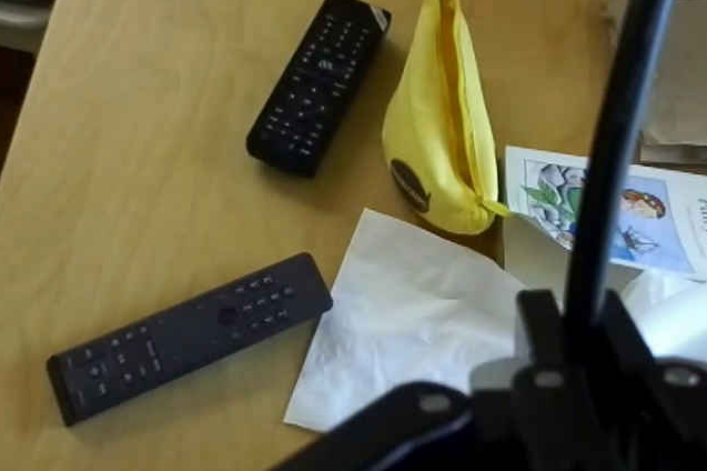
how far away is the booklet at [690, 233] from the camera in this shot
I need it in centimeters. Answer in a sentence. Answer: The booklet at [690, 233] lies at roughly 59 centimeters from the camera.
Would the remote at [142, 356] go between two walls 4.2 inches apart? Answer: yep
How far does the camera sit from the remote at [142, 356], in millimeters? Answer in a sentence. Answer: The estimated depth of the remote at [142, 356] from the camera is 504 millimeters.
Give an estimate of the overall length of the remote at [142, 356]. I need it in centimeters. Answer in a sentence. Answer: The span of the remote at [142, 356] along its longest direction is 18 centimeters.
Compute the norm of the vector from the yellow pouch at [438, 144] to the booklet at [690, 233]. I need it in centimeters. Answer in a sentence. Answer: A string stretched from the yellow pouch at [438, 144] to the booklet at [690, 233] would measure 20 centimeters.
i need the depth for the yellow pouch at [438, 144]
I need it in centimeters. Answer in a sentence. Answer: The yellow pouch at [438, 144] appears at a camera distance of 56 centimeters.
